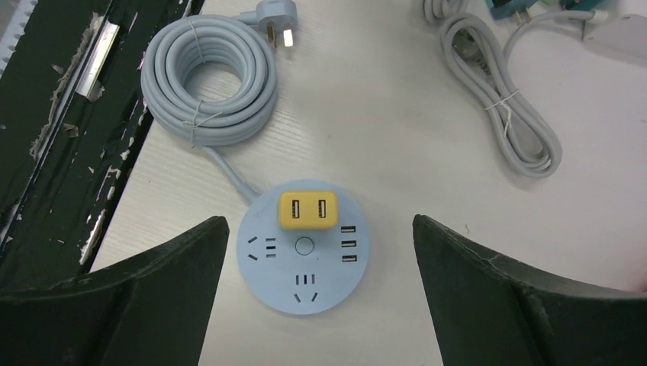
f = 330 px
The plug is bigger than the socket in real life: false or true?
false

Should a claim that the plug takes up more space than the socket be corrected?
yes

